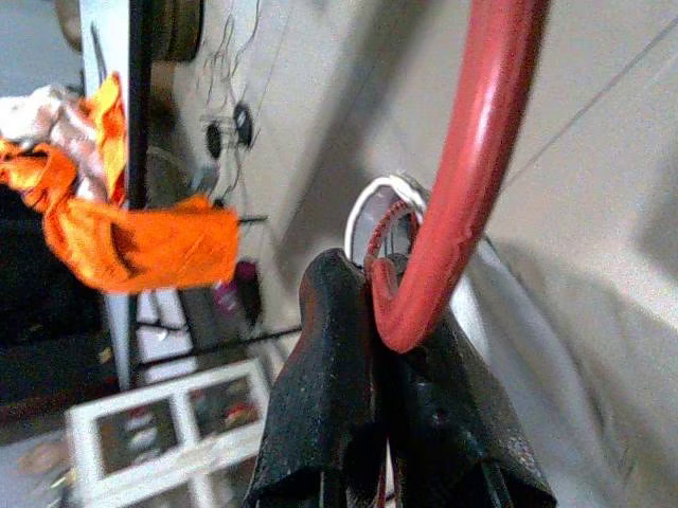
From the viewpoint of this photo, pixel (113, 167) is 69.4 centimetres away.
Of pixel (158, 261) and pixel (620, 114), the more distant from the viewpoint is pixel (158, 261).
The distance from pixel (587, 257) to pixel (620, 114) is 23.0 centimetres.
